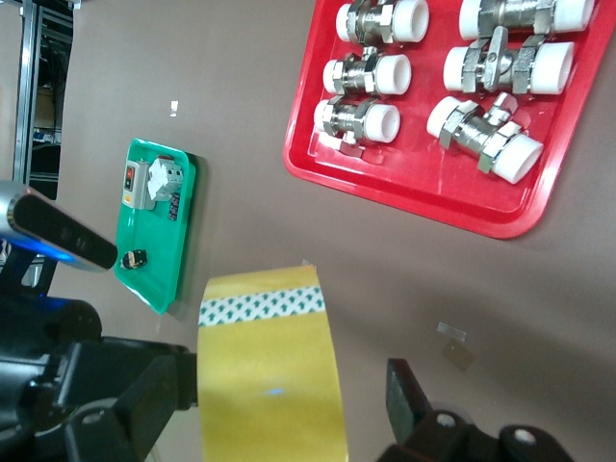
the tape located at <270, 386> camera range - 14.9 centimeters
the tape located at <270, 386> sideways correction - left: 0.5 centimeters
